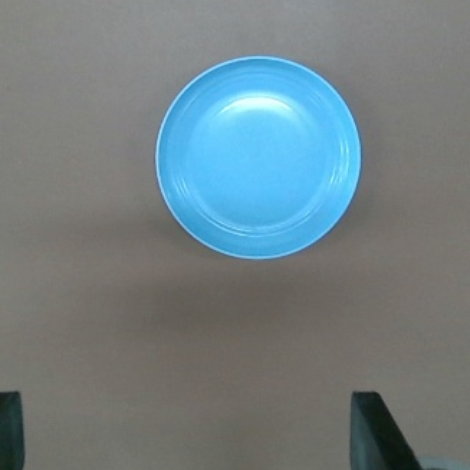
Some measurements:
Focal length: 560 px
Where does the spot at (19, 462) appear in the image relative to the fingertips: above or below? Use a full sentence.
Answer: The spot at (19, 462) appears below the fingertips in the image.
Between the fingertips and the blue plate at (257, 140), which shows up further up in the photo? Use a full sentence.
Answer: In the photo, the blue plate at (257, 140) appears further up.
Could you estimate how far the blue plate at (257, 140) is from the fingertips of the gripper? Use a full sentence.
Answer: The blue plate at (257, 140) sits 0.407 m from the gripper's fingertips.
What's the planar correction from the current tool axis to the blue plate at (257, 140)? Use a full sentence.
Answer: To line the gripper up with the blue plate at (257, 140) in its own frame, it should move 0.044 m right and 0.080 m up.
